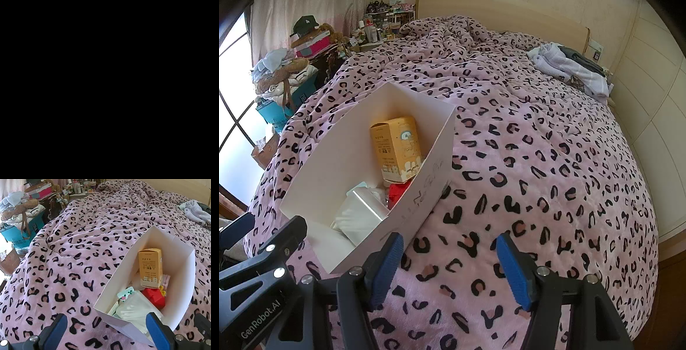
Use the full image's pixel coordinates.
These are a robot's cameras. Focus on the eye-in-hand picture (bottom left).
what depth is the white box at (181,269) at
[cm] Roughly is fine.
The white box at (181,269) sits about 22 cm away.
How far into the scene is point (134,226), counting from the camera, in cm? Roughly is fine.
The camera is 60 cm from point (134,226).
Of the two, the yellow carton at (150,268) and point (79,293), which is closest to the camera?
It's the yellow carton at (150,268).
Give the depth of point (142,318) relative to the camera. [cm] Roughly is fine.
Roughly 19 cm.
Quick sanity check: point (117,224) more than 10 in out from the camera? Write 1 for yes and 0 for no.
1
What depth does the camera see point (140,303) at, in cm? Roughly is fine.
Approximately 20 cm.
